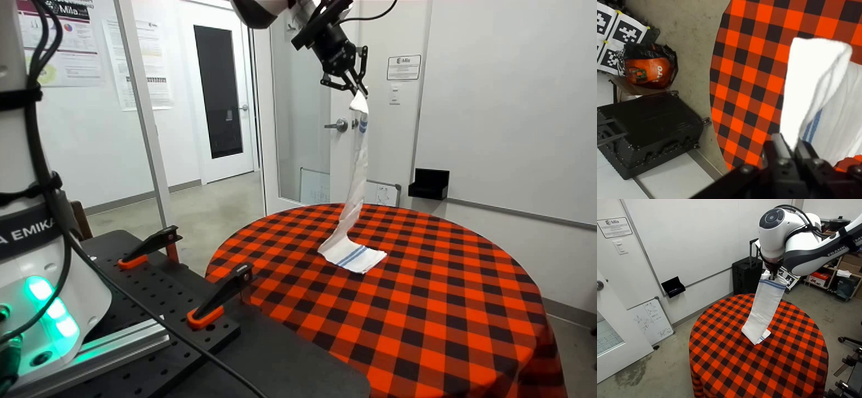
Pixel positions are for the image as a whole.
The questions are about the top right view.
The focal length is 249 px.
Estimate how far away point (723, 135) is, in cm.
81.7
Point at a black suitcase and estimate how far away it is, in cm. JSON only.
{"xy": [646, 127], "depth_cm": 152.1}
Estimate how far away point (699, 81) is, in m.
1.811
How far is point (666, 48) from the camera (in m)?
1.881
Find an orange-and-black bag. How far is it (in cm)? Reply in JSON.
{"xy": [647, 71], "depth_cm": 174.9}
